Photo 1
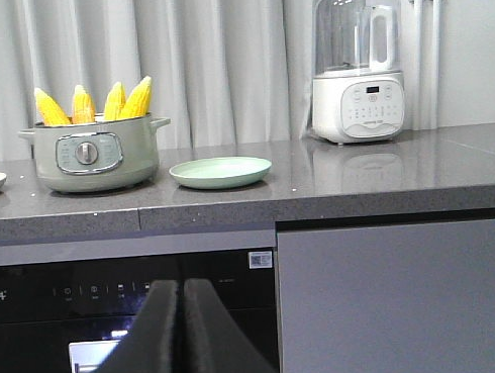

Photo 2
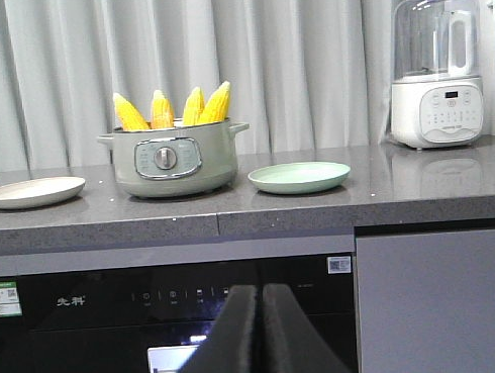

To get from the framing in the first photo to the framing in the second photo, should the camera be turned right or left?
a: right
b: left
b: left
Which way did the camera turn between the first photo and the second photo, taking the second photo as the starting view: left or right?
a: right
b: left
a: right
